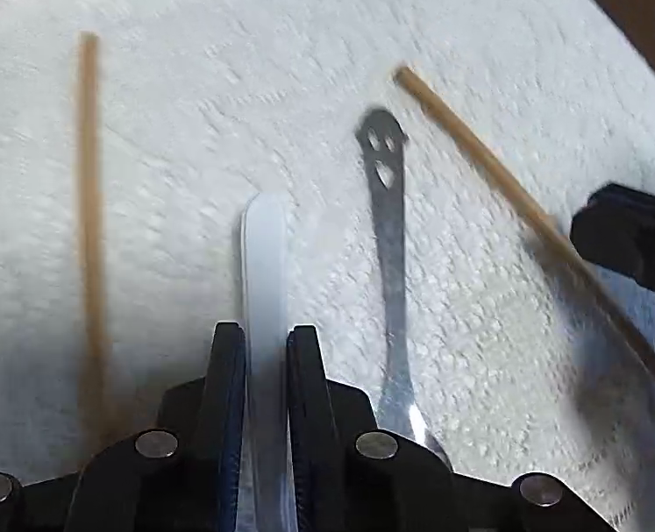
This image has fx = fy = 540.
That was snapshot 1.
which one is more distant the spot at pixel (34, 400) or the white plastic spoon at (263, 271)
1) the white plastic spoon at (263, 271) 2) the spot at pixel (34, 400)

1

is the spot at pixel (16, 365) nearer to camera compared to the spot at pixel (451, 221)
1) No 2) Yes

2

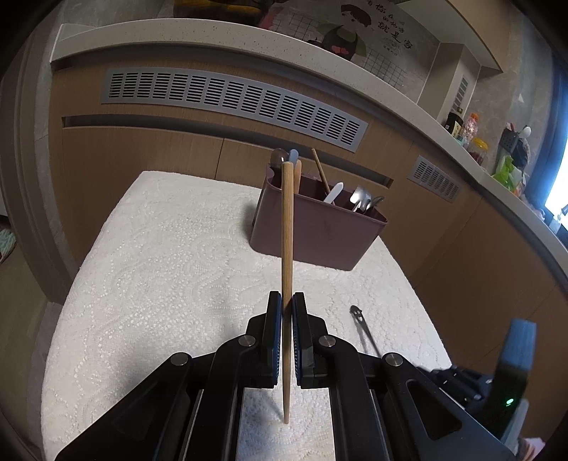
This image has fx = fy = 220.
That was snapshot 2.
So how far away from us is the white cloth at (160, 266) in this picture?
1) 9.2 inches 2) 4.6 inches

1

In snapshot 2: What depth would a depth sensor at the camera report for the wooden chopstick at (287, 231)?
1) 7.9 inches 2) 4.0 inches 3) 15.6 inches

2

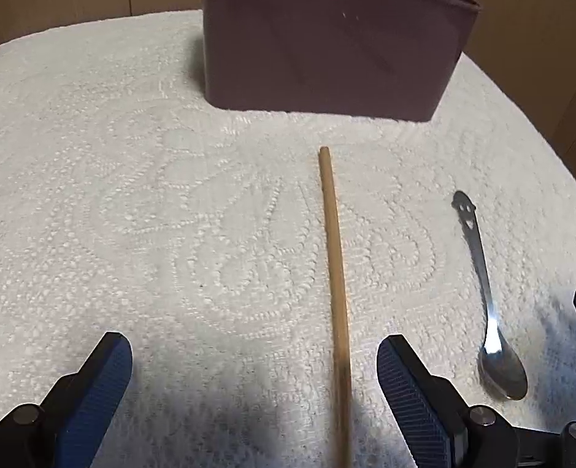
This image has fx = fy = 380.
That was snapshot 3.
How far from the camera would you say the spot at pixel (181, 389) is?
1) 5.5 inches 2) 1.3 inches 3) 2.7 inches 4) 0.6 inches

1

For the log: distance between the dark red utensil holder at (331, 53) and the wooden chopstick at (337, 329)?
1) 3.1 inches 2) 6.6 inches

2

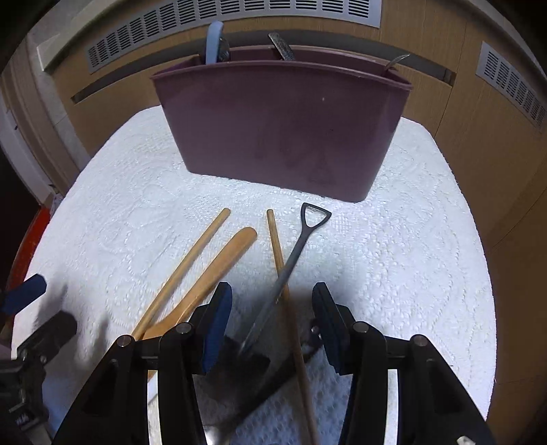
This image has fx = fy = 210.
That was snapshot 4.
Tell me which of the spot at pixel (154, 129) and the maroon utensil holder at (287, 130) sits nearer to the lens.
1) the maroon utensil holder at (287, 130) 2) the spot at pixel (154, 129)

1

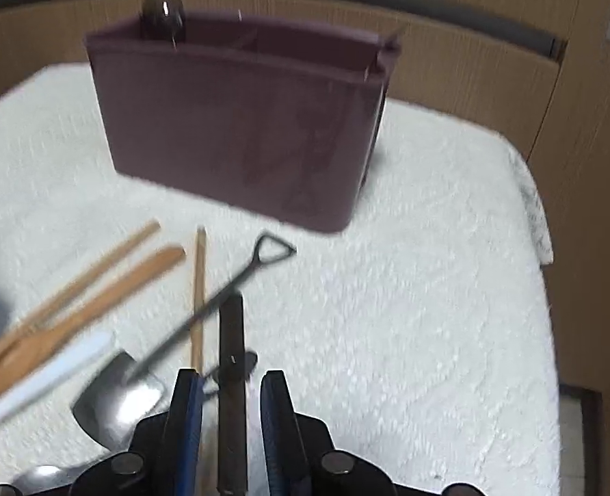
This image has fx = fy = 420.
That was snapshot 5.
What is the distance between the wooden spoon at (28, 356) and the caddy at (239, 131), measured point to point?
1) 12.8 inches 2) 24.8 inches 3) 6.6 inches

3

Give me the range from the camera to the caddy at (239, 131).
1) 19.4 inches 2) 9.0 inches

2

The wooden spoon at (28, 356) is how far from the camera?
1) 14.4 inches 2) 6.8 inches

2

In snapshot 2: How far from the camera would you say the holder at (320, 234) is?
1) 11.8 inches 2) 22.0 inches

1

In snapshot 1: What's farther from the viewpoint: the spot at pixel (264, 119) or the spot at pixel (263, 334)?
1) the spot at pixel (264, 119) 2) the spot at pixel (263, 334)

1

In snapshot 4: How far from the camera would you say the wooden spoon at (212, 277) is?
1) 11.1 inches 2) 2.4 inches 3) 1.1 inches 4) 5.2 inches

4

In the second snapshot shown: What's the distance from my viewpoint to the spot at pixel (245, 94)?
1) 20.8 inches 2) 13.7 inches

2

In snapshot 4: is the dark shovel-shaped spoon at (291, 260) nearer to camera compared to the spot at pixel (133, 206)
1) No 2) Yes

2

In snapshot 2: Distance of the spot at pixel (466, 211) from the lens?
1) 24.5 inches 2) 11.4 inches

1

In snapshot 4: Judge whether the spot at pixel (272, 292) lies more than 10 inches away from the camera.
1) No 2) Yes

1

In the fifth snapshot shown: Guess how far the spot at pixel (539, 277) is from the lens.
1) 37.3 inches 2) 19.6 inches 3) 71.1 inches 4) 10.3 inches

4

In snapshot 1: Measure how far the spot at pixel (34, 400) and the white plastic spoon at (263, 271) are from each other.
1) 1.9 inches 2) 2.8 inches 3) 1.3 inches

2

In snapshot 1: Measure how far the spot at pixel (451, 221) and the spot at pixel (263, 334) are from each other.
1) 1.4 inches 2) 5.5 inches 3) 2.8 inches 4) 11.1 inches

3

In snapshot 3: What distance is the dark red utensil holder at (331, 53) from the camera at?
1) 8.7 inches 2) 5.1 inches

1

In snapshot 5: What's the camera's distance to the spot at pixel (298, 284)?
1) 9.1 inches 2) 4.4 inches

1

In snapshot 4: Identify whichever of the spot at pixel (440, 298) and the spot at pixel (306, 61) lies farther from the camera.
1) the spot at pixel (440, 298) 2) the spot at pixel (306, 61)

2

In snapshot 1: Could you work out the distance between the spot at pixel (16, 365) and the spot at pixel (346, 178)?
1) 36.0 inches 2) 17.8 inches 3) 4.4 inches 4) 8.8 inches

3

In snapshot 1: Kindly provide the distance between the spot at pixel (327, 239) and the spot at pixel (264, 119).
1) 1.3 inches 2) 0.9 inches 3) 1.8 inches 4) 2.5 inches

3

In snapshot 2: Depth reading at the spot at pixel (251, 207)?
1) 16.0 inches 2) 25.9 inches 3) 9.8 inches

1

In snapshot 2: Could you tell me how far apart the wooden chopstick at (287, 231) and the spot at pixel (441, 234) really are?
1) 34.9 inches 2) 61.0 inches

1

